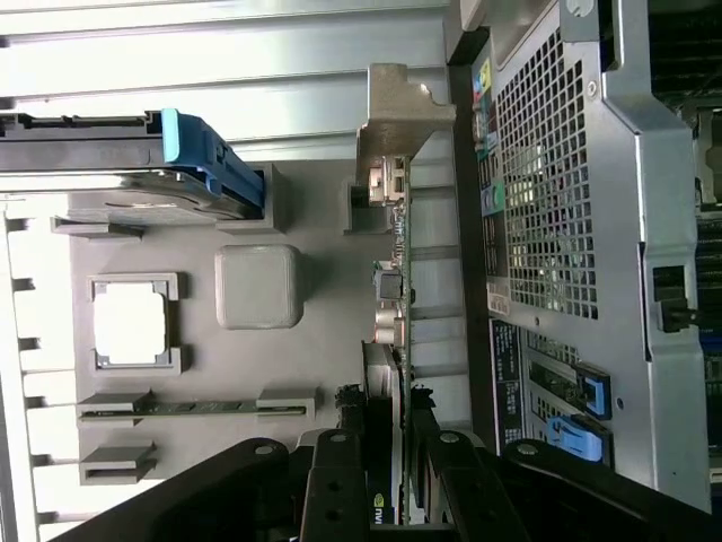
Q: For this image, determine the depth of point x=241, y=82.
a. 29.3 centimeters b. 55.0 centimeters c. 103.5 centimeters
A: a
Q: For this image, determine the depth of point x=568, y=367.
a. 10.2 centimeters b. 19.1 centimeters
A: b
Q: For this image, determine the depth of point x=500, y=504.
a. 12.7 centimeters b. 8.0 centimeters
A: b
Q: For this image, determine the depth of point x=640, y=521.
a. 7.7 centimeters b. 4.5 centimeters
A: a
Q: For this image, determine the depth of point x=264, y=497.
a. 41.0 centimeters b. 83.5 centimeters c. 9.9 centimeters d. 20.2 centimeters
A: c
Q: For this image, determine the depth of point x=467, y=46.
a. 55.2 centimeters b. 25.5 centimeters
A: b
Q: Depth reading at point x=34, y=361?
a. 29.7 centimeters b. 46.2 centimeters c. 71.8 centimeters d. 19.1 centimeters
A: a
